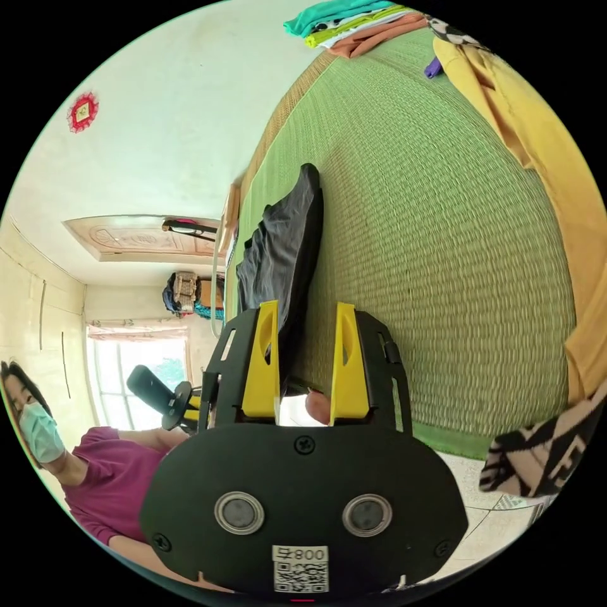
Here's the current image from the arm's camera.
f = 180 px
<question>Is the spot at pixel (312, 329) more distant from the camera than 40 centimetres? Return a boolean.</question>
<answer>False</answer>
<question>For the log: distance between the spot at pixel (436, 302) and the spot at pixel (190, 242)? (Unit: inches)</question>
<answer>Looks like 76.9 inches.</answer>
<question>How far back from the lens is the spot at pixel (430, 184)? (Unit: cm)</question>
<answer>Close to 8.9 centimetres.</answer>
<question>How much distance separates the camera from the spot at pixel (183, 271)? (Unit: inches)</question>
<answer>Looks like 78.2 inches.</answer>
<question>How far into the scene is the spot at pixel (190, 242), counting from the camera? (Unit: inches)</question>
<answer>I'd estimate 58.4 inches.</answer>
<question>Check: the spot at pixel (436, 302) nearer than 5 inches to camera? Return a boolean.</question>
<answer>True</answer>
